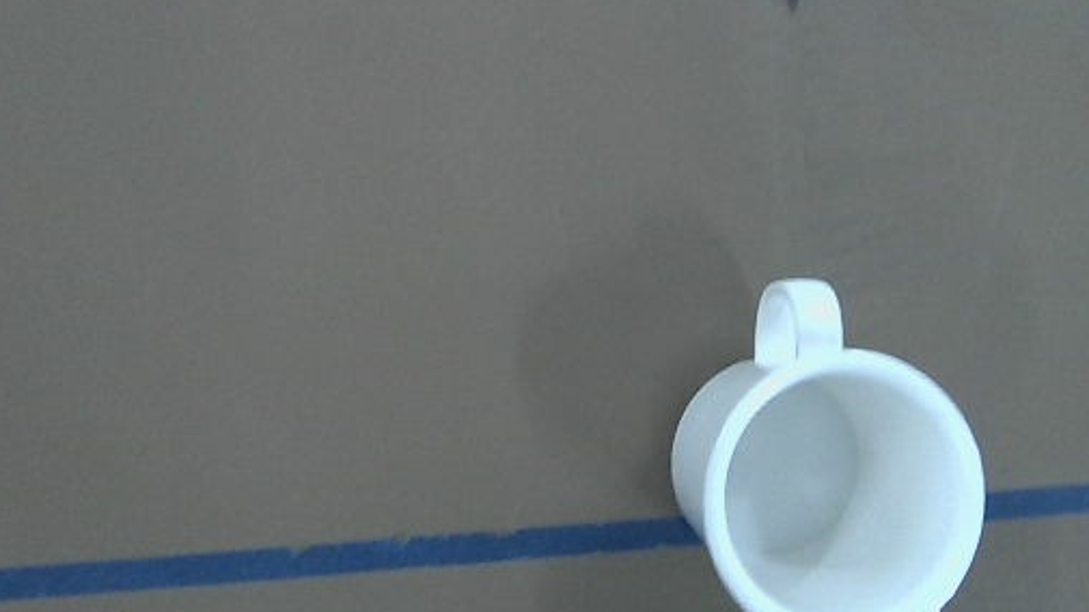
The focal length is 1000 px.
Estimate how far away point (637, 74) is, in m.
0.321
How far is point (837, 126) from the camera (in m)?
0.326
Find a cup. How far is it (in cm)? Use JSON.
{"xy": [829, 475], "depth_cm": 31.3}
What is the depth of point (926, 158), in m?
0.329
